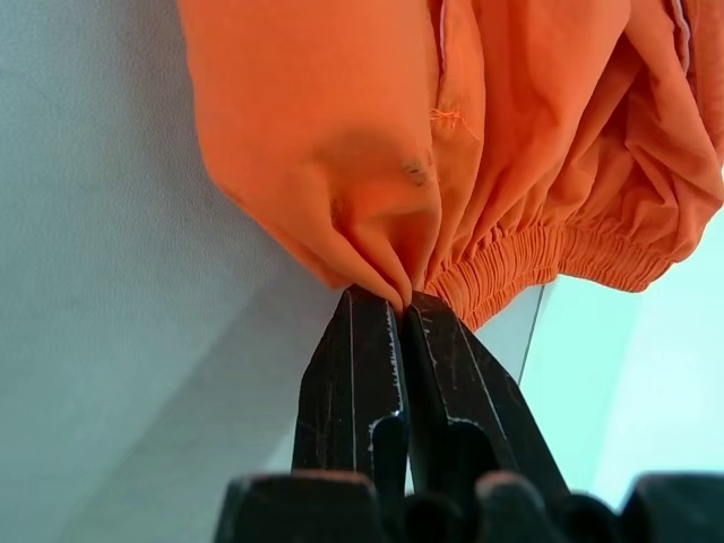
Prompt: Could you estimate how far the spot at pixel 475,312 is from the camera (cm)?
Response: Around 14 cm.

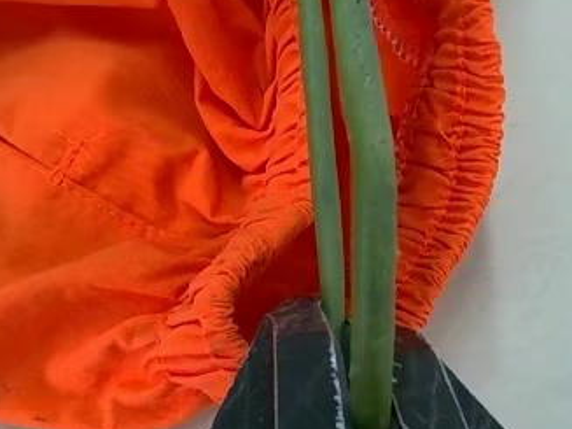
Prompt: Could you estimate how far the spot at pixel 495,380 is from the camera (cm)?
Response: Around 13 cm.

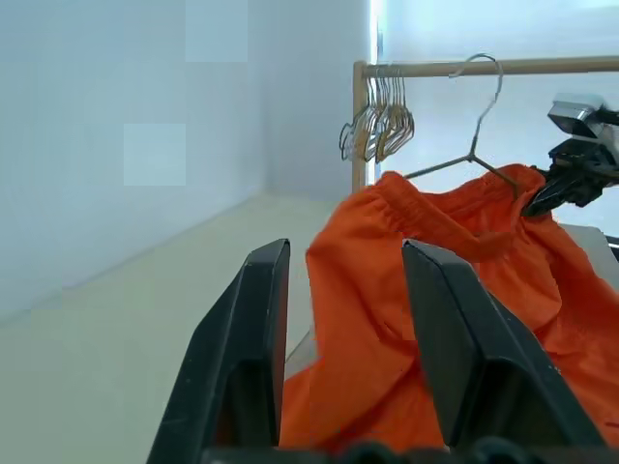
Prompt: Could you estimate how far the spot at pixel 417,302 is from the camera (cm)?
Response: Around 9 cm.

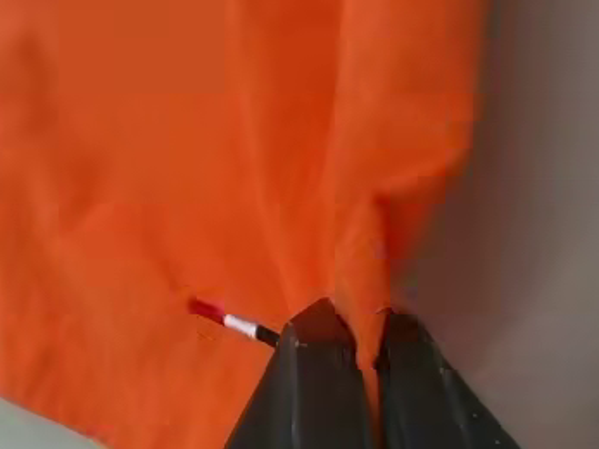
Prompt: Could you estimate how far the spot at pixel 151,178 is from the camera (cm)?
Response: Around 20 cm.

